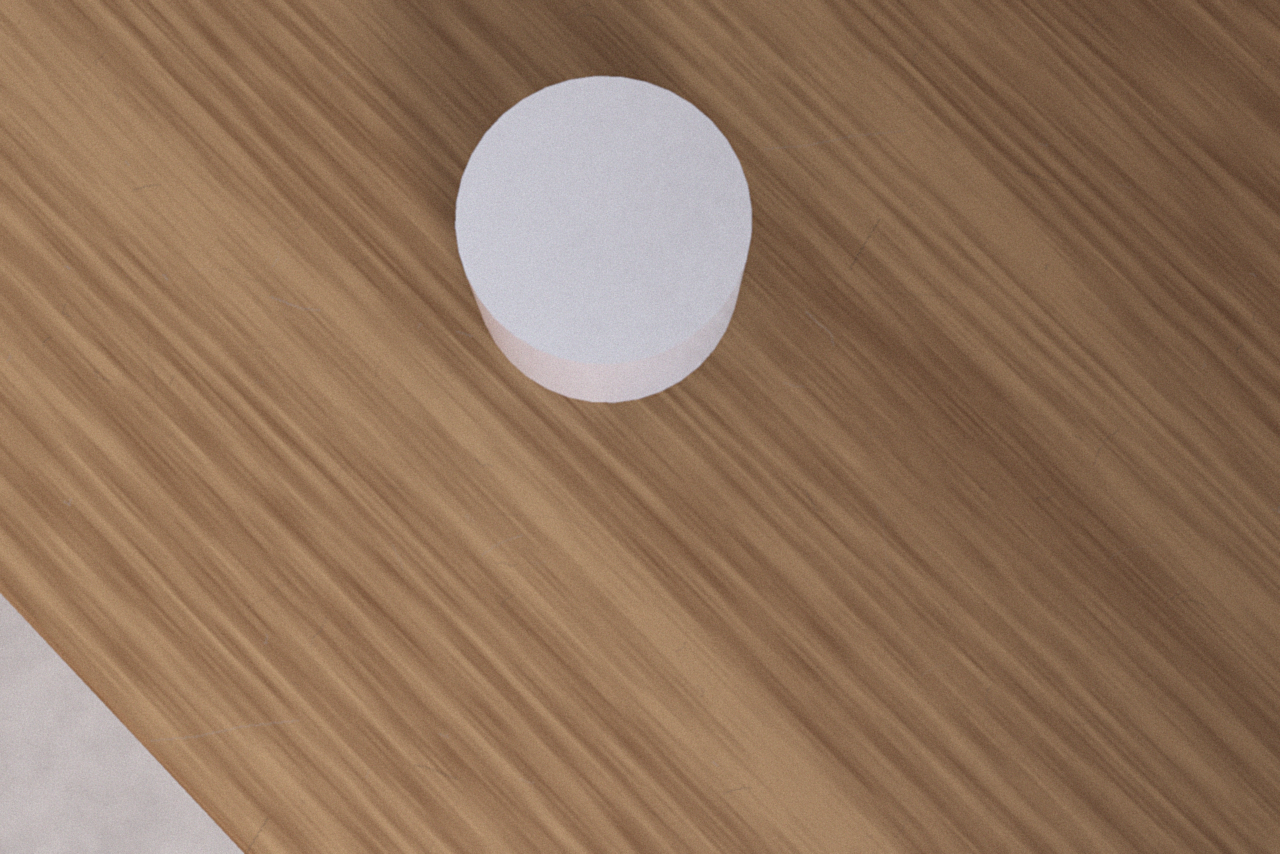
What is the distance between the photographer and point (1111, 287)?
38.8 cm

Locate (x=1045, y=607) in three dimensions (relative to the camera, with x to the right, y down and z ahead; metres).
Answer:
(0.081, 0.036, 0.378)

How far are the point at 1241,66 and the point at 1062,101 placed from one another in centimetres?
3.8

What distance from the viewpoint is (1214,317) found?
1.269ft

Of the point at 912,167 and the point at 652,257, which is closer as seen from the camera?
the point at 652,257

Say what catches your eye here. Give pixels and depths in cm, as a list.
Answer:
- cylinder [604, 236]: 34.6 cm

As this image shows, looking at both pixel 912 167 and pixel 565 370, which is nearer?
pixel 565 370

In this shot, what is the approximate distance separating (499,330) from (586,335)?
2.0 cm

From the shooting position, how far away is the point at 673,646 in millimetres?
377

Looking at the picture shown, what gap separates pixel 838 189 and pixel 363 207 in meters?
0.098

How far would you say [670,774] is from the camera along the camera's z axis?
37.3 cm

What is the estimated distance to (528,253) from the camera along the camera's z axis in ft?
1.133

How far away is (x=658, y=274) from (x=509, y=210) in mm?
30

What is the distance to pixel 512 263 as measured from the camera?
345 mm

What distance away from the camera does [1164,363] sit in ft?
1.264

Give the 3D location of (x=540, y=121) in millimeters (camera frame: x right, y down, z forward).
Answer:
(-18, -56, 349)

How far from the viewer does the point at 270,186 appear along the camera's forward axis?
0.391 meters
